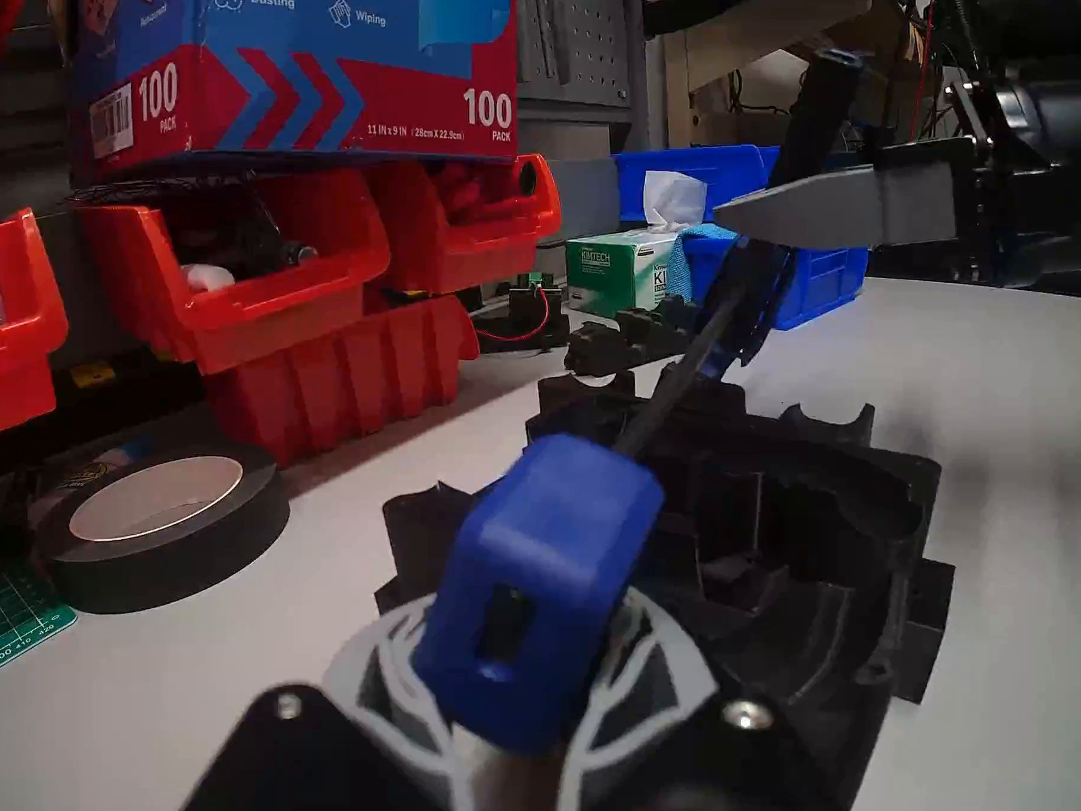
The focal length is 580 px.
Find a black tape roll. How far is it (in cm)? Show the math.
Pixel: (158, 530)
Endpoints: (50, 576), (279, 478)
Size in the image = √((279 − 50)² + (576 − 478)²) = 249 px
Physical size ≈ 10.1 cm
Distance from the camera = focal length × physical size ÷ size in the image = 580 × 10.1 ÷ 249 = 23.5 cm
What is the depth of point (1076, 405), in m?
0.299
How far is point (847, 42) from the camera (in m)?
1.145
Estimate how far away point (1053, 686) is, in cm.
13.6
